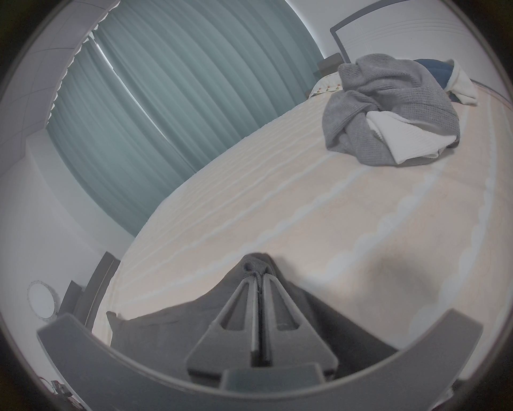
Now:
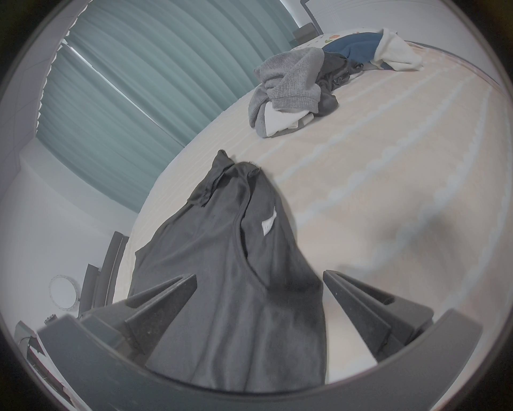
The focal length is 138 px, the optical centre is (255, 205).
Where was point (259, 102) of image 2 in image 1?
[355, 109]
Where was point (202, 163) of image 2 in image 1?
[233, 195]
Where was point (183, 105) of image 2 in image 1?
[199, 126]
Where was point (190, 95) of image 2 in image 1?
[208, 117]
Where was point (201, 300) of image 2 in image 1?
out of view
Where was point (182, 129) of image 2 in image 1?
[195, 153]
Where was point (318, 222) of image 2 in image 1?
out of view
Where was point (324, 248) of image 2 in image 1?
out of view
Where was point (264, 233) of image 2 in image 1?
out of view
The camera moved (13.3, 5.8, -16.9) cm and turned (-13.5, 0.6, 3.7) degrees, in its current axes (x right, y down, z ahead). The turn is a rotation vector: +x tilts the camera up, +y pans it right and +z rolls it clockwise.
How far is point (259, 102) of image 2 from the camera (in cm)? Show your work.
Match in image 1: (355, 109)
Lens distortion: too large to triangulate
Depth by eye ≈ 28.7 cm
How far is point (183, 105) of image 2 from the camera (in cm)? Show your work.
Match in image 1: (199, 126)
Lens distortion: too large to triangulate
Depth by eye ≈ 108.4 cm
